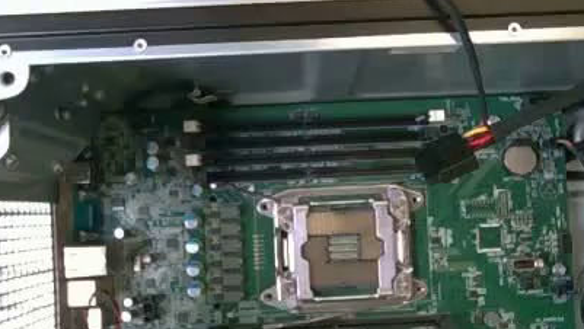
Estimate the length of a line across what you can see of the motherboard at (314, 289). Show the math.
True span ≈ 28.5 cm
Edge pixels: (114, 298), (571, 278)
Span in pixels = √((571 - 114)² + (298 - 278)²) = 457 px
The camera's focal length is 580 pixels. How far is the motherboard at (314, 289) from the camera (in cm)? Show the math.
Distance from the camera = focal length · true span / span in pixels = 580 · 28.5 / 457 = 36.2 cm
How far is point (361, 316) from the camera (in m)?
0.355
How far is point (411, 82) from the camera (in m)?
0.322
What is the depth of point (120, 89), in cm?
30.6
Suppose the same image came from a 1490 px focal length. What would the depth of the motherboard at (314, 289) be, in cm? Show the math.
Distance from the camera = focal length · true span / span in pixels = 1490 · 28.5 / 457 = 92.9 cm
